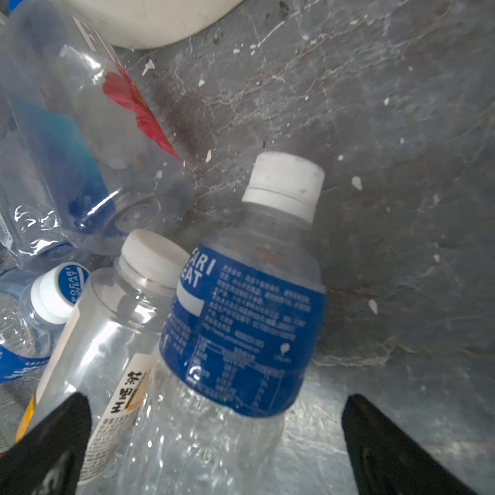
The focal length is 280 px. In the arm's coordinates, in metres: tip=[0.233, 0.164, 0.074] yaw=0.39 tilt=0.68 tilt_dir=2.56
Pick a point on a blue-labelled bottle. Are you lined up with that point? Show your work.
Blue-labelled bottle: pixel (246, 326)
Where the gripper would land, going straight down: (217, 401)
Offset right in the image ≈ 0.011 m
Offset up in the image ≈ 0.026 m
Image right, in the arm's axes = (cos(yaw), sin(yaw)) = (cos(0.39), sin(0.39)) = (0.925, 0.380)
Image up, in the arm's axes = (-sin(yaw), cos(yaw)) = (-0.380, 0.925)
Move = offset right × image right + offset up × image up = 0.011 × (0.925, 0.380) + 0.026 × (-0.380, 0.925) = (0.000, 0.028) m
Goal = tip + move = (0.233, 0.164) + (0.000, 0.028) = (0.233, 0.192) m
Length of the move = √(0.000² + 0.028²) = 0.028 m
Lined up (within 0.02 m)? 0.028 ≥ 0.02, so no
